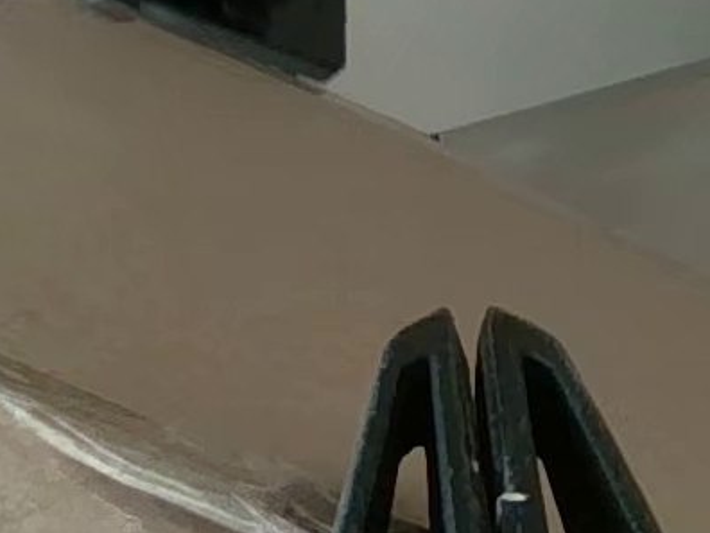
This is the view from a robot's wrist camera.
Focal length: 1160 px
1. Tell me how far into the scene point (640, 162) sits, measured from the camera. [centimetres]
Approximately 75.8 cm.
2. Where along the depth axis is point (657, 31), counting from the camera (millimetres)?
1039 mm from the camera.
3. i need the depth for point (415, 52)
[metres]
Approximately 1.054 m.
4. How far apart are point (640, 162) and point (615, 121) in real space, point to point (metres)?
Somewhere around 0.031 m.
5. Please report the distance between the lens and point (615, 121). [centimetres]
It's 76.0 cm away.
